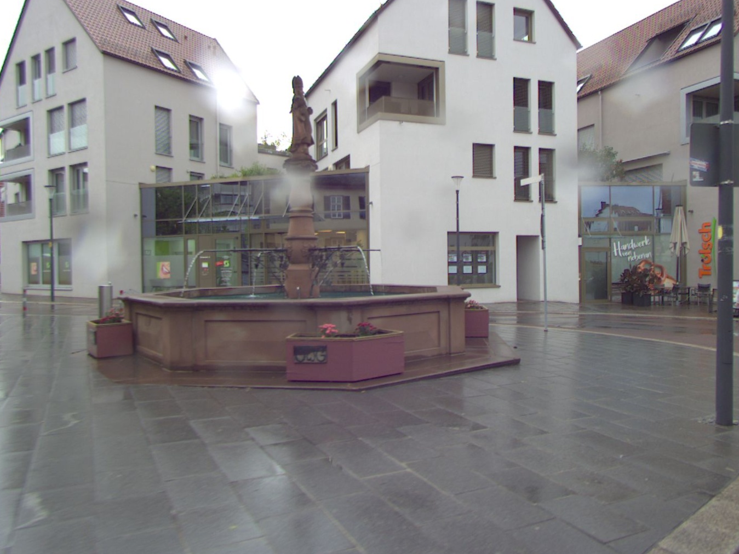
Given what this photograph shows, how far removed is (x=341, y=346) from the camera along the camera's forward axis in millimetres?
6588

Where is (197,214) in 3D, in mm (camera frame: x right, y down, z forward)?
(-7932, -2745, 24814)

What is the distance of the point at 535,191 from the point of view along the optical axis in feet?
78.4

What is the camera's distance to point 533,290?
81.3 feet

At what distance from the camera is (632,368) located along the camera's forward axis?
25.8 ft

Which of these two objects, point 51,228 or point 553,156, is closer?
point 553,156

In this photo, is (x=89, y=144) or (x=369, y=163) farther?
(x=89, y=144)

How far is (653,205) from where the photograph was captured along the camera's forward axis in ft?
83.0

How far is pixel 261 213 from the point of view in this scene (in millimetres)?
23914

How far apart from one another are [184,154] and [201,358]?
908 inches

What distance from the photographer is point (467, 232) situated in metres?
23.0

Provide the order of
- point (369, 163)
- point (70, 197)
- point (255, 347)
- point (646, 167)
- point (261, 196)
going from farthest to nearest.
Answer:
point (646, 167), point (70, 197), point (261, 196), point (369, 163), point (255, 347)

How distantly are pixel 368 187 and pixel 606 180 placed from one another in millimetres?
11146

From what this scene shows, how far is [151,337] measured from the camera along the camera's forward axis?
8319 millimetres

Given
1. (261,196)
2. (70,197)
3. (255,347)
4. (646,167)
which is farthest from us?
(646,167)

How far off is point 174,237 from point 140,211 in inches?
88.9

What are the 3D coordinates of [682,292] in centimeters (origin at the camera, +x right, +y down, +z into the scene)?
(1324, 63, 2337)

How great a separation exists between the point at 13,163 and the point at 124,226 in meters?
9.44

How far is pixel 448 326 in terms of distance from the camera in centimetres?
841

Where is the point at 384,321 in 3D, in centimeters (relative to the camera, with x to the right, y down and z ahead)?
(22, 60, 765)

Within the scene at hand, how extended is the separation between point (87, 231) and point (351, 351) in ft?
75.4

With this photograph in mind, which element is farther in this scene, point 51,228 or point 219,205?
point 51,228

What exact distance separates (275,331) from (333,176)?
16.3 metres
